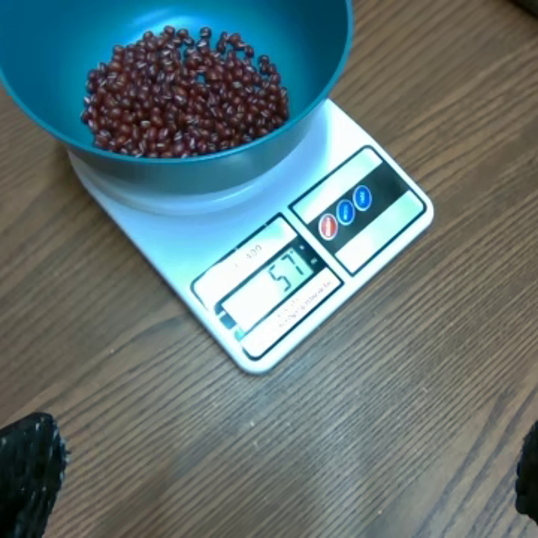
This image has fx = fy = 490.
Q1. Approach-axis distance from fingertips to the blue bowl at (54, 36), please. Reply in plain English.
A1. The remaining forward travel before the fingers are even with the blue bowl at (54, 36) is 21.5 cm.

Q2. up or down, end-effector frame, gripper line to the blue bowl at (54, 36), how far
Reply in plain English.
A2. In the gripper frame, the vertical correction needed to align with the blue bowl at (54, 36) is 7.1 cm up.

Q3. fingers to the white scale at (263, 248) how far
Reply in plain English.
A3. Measured at the fingertips, my distance to the white scale at (263, 248) is 18.6 cm.

Q4. What's the horizontal offset of the blue bowl at (54, 36) from the tool tip in this view? Reply in plain English.
A4. The left/right displacement of the blue bowl at (54, 36) relative to the tool tip is 13.2 cm left.

